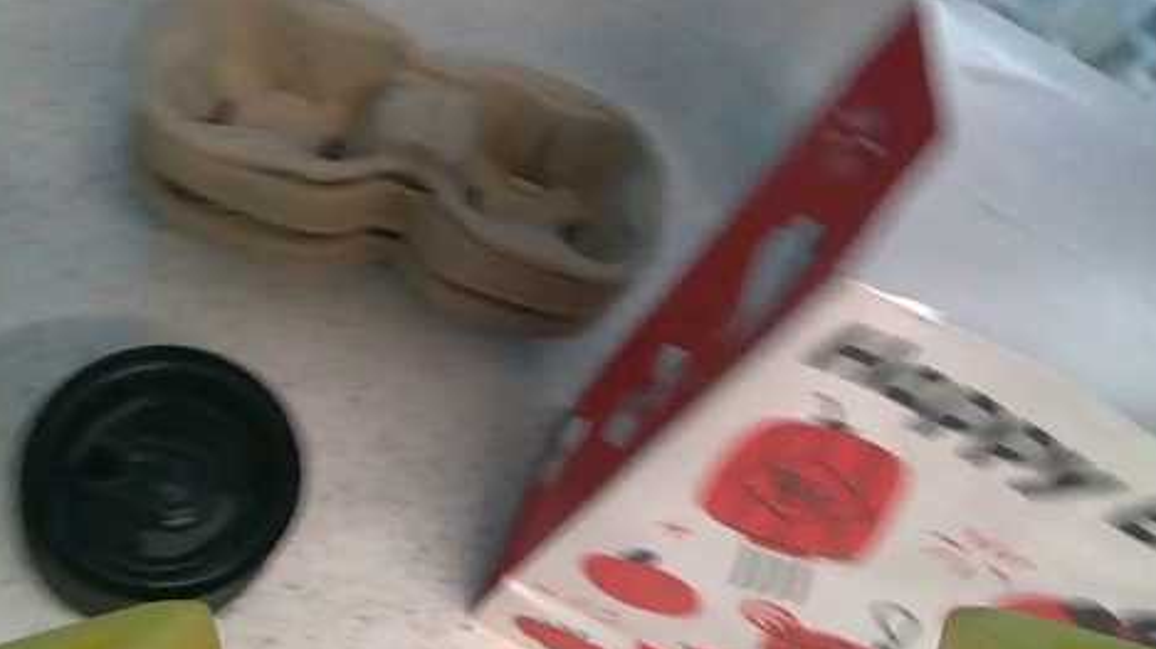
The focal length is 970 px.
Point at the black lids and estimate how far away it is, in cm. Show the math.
Location: (159, 472)
Opposite edges: (19, 487), (302, 469)
Apparent span = sqrt((302 - 19)^2 + (487 - 469)^2) = 284 px
Actual span: about 8.7 cm
Distance = focal length * actual span / apparent span = 970 * 8.7 / 284 = 29.7 cm
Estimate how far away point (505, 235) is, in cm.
36.9
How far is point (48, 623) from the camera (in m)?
0.328
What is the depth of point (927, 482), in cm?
21.0
